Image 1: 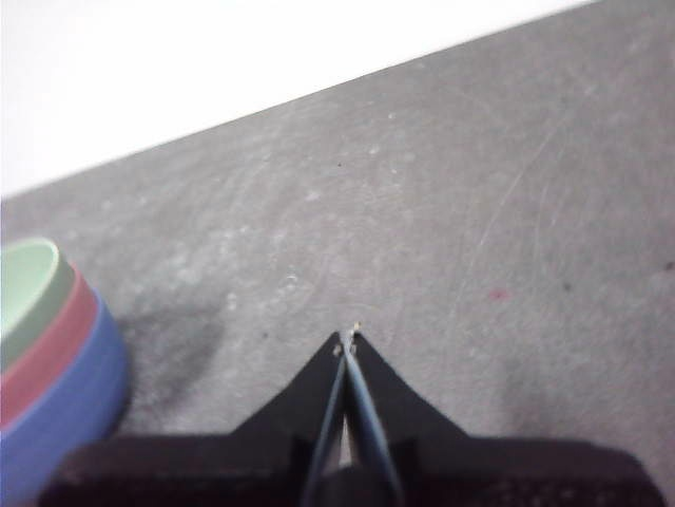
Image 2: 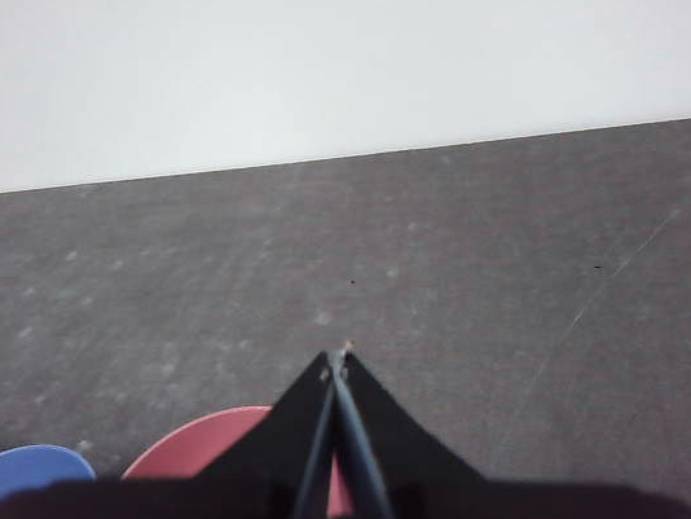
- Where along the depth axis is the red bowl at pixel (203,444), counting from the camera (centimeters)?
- around 36.4 cm
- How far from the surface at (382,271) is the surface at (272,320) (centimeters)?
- around 11.9 cm
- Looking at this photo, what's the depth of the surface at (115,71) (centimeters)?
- around 76.2 cm
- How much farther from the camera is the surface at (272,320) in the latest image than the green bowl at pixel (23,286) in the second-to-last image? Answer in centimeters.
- 23.7 cm
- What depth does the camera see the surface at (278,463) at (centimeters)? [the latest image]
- around 8.2 cm
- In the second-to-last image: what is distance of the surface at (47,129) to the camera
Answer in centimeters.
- around 80.8 cm
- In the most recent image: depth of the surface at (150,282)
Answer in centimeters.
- around 62.6 cm
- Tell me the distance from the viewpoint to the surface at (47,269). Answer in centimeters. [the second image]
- around 68.0 cm
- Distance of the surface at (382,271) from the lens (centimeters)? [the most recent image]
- around 57.7 cm
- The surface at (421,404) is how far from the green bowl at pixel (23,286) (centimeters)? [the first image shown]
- around 31.1 cm
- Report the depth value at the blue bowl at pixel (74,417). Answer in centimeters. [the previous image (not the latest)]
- around 25.4 cm
